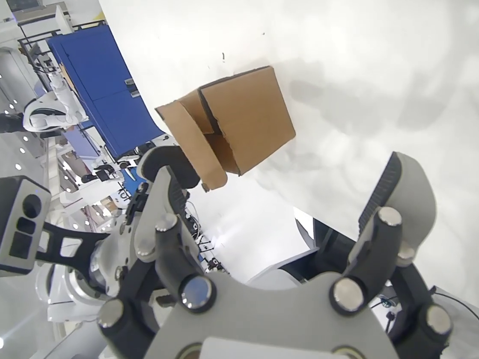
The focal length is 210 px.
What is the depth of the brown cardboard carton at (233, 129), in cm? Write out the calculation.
True size ≈ 8.0 cm
Edge pixels: (211, 82), (252, 167)
Size in pixels = sqrt((252 - 211)^2 + (167 - 82)^2) = 94 px
Distance from the camera = focal length * true size / size in pixels = 210 * 8.0 / 94 = 17.9 cm
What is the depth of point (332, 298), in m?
0.054
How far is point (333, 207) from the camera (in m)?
0.243
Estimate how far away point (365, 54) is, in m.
0.140
